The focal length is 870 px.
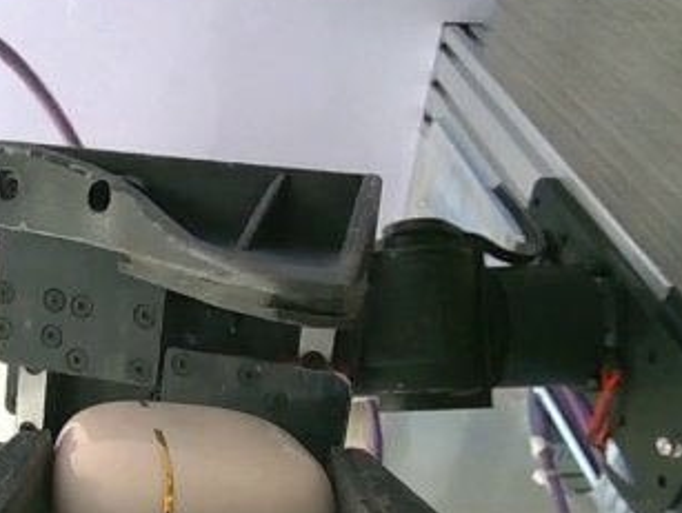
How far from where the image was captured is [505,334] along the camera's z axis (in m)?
0.425

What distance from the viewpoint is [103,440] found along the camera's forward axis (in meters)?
0.127

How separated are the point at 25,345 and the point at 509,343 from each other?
269 mm

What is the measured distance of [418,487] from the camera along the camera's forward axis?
29.62 inches

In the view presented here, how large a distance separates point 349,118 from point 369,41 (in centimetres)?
6.3

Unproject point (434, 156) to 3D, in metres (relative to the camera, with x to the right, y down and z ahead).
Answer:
(0.070, -0.075, 0.704)

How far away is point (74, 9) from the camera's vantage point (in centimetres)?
62.3

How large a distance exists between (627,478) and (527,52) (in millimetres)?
265

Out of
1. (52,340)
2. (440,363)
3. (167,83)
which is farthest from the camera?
(167,83)

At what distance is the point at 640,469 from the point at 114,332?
0.306m

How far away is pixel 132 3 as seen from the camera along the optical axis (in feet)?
2.072

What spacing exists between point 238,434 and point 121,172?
0.336ft

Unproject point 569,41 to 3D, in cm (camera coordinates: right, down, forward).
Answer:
(12.3, -11.6, 51.5)

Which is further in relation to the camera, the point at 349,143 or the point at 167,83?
the point at 349,143

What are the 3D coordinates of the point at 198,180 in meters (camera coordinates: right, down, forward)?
(-0.035, -0.018, 0.215)

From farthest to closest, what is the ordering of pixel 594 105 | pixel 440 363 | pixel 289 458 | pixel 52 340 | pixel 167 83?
pixel 167 83 → pixel 594 105 → pixel 440 363 → pixel 52 340 → pixel 289 458

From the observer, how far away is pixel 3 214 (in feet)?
0.698

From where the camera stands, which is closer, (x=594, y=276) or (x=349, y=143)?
(x=594, y=276)

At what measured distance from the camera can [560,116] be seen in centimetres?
52.4

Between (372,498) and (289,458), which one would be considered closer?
(372,498)

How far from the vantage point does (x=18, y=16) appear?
0.616m

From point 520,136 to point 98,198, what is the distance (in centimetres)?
40.6

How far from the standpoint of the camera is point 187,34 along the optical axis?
0.654 meters
